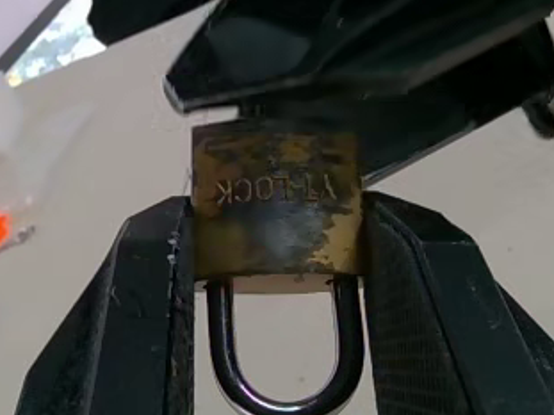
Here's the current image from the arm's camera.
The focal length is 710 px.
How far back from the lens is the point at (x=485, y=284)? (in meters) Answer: About 0.075 meters.
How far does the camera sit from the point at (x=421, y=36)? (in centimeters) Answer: About 9.0 centimeters.
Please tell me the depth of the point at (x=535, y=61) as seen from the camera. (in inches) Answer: About 4.9 inches.
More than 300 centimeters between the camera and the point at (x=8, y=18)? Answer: No.
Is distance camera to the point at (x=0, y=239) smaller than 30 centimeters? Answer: No.
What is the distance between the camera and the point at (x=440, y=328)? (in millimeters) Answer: About 69 millimeters.
